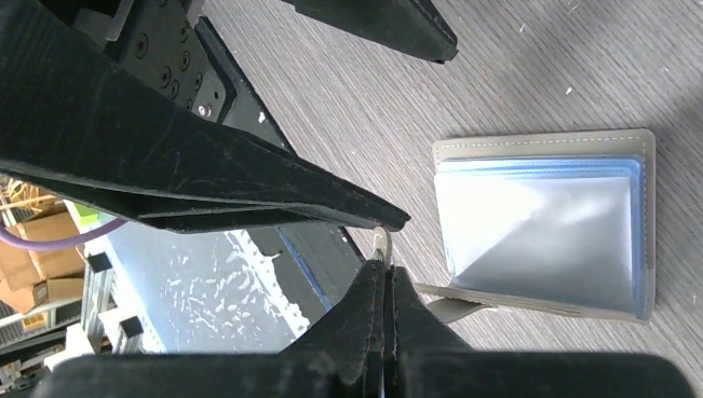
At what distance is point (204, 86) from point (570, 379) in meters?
0.393

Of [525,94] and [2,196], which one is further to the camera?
[2,196]

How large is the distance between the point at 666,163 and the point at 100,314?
867 mm

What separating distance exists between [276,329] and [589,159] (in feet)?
1.040

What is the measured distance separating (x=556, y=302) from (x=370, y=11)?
0.492 ft

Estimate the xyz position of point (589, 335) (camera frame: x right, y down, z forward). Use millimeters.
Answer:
(114, 66, 211)

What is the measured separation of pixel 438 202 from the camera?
0.243 meters

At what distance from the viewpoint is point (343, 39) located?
0.281 m

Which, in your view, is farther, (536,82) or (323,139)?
(323,139)

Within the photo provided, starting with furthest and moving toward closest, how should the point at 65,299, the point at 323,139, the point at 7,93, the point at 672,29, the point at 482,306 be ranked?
the point at 65,299, the point at 323,139, the point at 482,306, the point at 672,29, the point at 7,93

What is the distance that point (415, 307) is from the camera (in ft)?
0.320

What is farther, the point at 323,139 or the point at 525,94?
the point at 323,139

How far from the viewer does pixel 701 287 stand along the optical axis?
0.171 meters

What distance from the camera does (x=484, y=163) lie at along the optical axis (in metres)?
0.221

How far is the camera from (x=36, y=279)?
3.004 meters

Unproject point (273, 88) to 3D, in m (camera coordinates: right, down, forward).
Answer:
(-0.054, -0.078, 0.343)

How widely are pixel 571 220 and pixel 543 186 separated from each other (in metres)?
0.019

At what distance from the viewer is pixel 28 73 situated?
7.0 centimetres

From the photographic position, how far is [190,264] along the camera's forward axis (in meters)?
0.528

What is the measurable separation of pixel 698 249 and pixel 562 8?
0.112m

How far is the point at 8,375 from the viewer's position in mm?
3537

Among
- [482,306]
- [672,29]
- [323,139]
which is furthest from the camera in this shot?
[323,139]

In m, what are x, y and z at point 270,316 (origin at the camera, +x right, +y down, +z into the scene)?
(-0.072, 0.106, 0.424)
